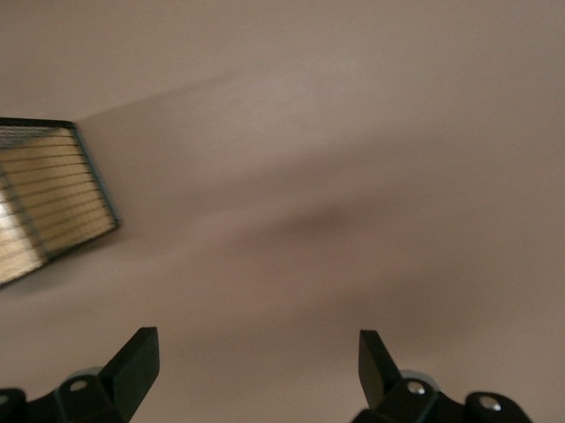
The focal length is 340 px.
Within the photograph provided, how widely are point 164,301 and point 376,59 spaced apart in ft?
1.510

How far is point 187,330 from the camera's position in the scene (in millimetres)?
538

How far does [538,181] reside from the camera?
45.6 cm

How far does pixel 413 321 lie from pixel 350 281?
117mm

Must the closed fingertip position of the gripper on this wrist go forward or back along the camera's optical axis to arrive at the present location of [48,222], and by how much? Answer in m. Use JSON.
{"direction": "forward", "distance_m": 0.209}

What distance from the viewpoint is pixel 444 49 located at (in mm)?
423

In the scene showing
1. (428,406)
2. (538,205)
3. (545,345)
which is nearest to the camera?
(428,406)

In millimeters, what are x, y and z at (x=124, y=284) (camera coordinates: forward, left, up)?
(524, 248, -110)

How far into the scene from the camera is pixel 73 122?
46.7 cm

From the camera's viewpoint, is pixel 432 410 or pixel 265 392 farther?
pixel 265 392

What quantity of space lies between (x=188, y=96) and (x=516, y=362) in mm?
626

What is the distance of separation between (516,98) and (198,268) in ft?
1.608

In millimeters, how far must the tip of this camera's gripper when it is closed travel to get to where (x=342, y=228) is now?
337

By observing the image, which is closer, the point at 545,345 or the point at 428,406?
the point at 428,406

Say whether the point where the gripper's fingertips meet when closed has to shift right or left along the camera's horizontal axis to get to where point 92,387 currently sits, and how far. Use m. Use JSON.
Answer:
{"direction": "left", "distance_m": 0.052}

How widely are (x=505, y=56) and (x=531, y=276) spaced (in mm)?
306

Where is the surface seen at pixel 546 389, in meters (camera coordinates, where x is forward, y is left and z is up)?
(0.532, -0.410, -0.277)

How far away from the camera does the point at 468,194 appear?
0.465 m

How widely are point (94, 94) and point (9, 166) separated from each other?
0.159 meters

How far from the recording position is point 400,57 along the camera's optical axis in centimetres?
42.8

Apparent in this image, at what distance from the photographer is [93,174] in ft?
1.562

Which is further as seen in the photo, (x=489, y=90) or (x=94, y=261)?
(x=94, y=261)

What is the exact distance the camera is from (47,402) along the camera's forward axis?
103mm

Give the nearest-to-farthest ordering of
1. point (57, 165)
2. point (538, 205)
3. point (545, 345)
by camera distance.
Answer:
1. point (57, 165)
2. point (538, 205)
3. point (545, 345)

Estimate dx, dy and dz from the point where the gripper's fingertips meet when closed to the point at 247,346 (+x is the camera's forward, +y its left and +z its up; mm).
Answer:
(376, 48, -153)

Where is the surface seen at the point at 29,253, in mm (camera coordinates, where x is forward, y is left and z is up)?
(338, 255, -41)

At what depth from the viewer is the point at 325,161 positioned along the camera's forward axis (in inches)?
18.28
